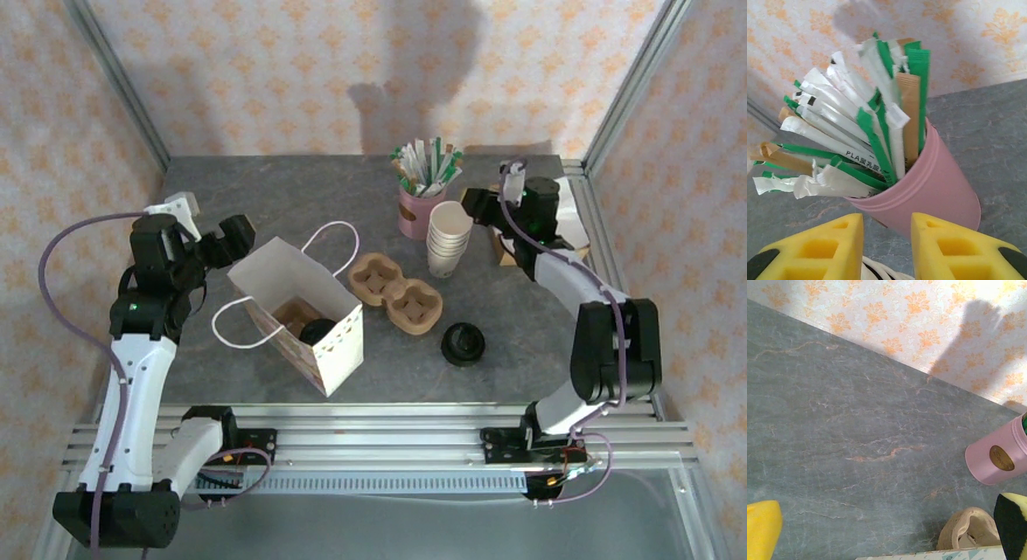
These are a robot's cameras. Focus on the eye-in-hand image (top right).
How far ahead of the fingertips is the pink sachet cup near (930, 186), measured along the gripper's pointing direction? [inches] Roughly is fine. approximately 3 in
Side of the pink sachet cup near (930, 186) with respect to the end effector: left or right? right
